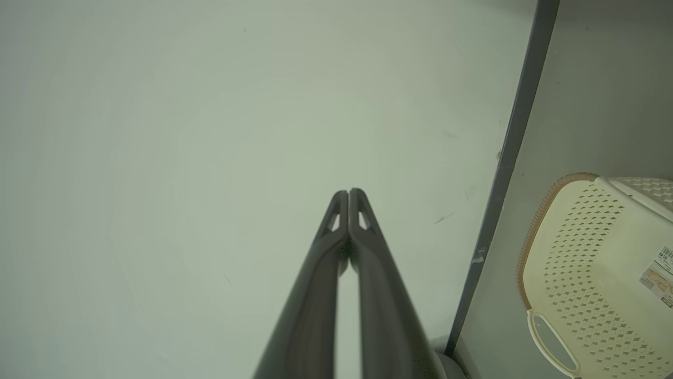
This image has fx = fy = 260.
[INFO] the basket at (589,263) depth estimate: 44.1 centimeters
[INFO] viewer distance to the point at (250,142): 53.9 centimeters
[INFO] the point at (226,355) range from camera: 98.7 centimeters
[INFO] the point at (577,274) camera depth: 44.9 centimeters
[INFO] the point at (160,312) distance to camera: 78.4 centimeters
[INFO] the point at (534,153) depth from viewpoint: 57.6 centimeters
[INFO] lens-to-point at (418,43) distance: 47.1 centimeters
[INFO] the point at (104,176) depth: 52.5 centimeters
